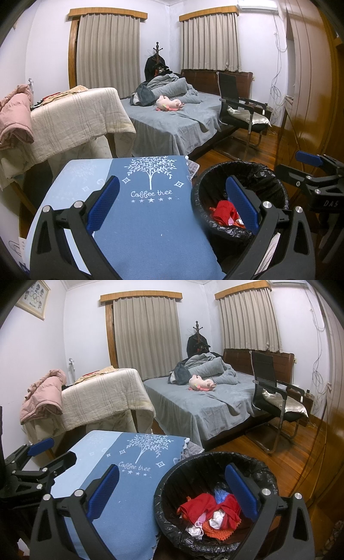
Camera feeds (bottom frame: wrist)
depth from camera for the black chair at 272,396
A rough figure will do.
=> 40 in.
i need the depth for the grey bed at 204,407
A rough figure will do.
=> 39 in.
Give me the direct distance from pixel 103,452 to the bin at 215,497. A rough figure will do.
=> 19 in.
Can you measure the pink plush toy at 201,383 to pixel 110,364? A rough figure will do.
=> 81 in.
Camera-to-pixel 258,432 range? A rough figure will do.
=> 53 in.
Quick one: depth of the pink plush toy at 201,383? A rough figure will do.
=> 51 in.
